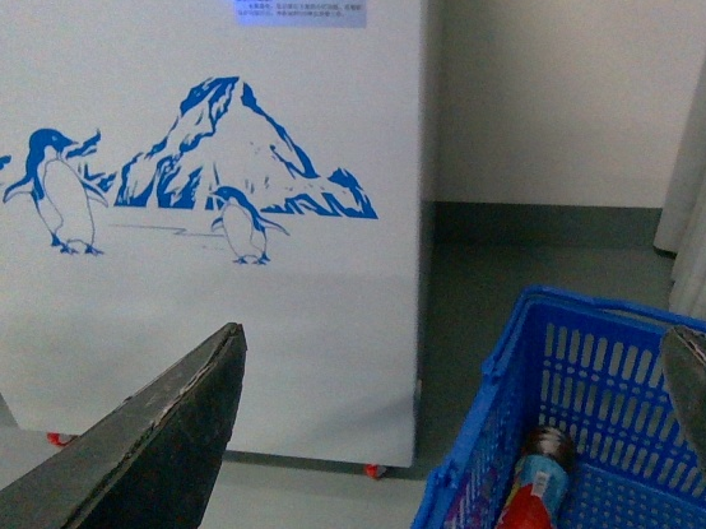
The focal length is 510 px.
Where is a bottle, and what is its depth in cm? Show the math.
Location: (542, 471)
Endpoints: (517, 475), (565, 491)
Size in pixels = sqrt((565 - 517)**2 + (491 - 475)**2) = 51 px
Real size ~ 5.8 cm
Depth = focal length * real size / size in pixels = 510 * 5.8 / 51 = 58.0 cm
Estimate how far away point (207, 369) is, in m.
0.08
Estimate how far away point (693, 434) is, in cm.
9.0
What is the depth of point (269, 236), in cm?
46.9
